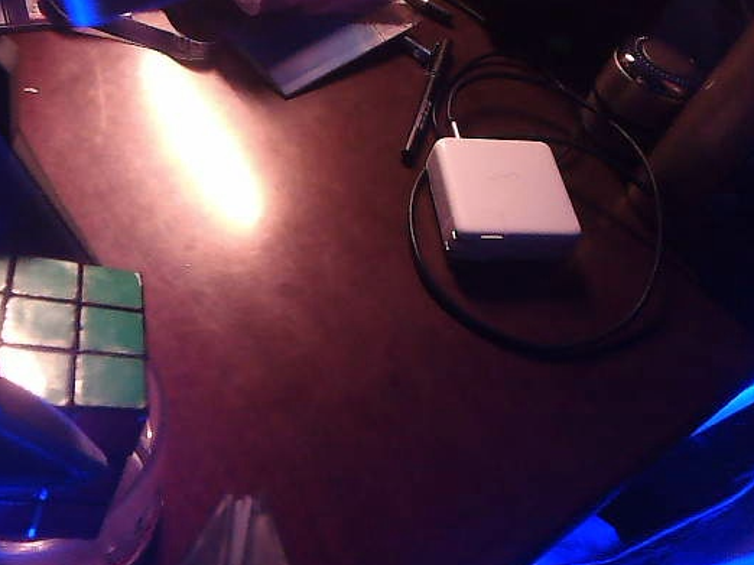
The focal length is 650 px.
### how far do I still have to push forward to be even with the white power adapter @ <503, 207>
about 291mm

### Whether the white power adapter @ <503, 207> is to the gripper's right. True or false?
true

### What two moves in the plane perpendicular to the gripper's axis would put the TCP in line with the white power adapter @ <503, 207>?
right by 123mm and down by 104mm

